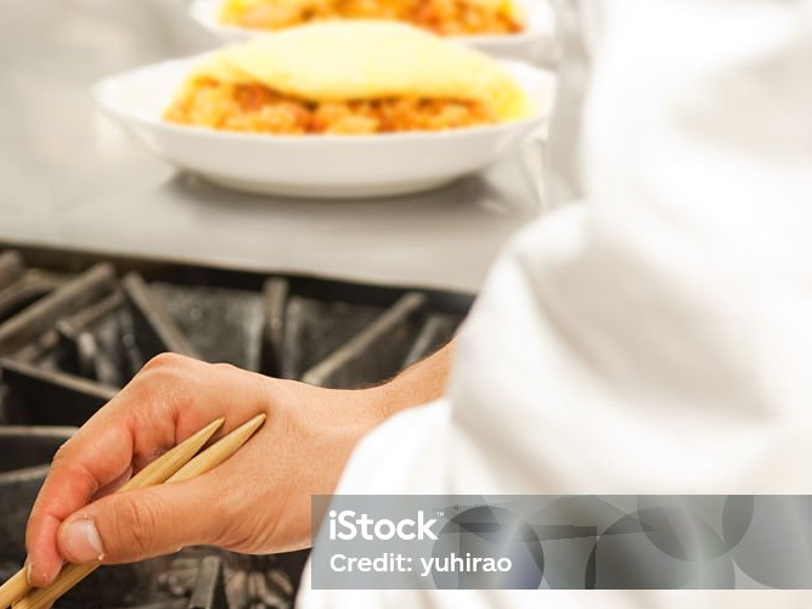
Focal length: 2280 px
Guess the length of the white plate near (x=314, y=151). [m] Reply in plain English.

Best guess, 0.26 metres.

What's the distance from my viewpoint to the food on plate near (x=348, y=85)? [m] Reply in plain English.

About 1.37 metres.

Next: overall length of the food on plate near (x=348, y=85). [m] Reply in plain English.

Somewhere around 0.20 metres.

